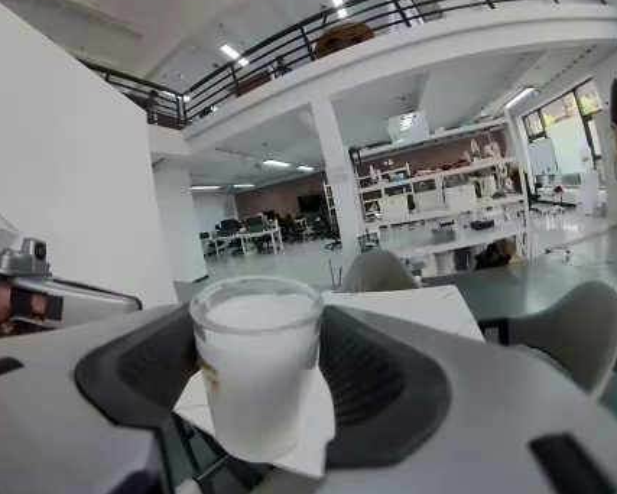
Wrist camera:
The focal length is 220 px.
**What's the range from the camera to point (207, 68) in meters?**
Approximately 4.67m

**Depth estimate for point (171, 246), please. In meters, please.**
Approximately 4.16m

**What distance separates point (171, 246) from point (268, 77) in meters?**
Approximately 3.90m

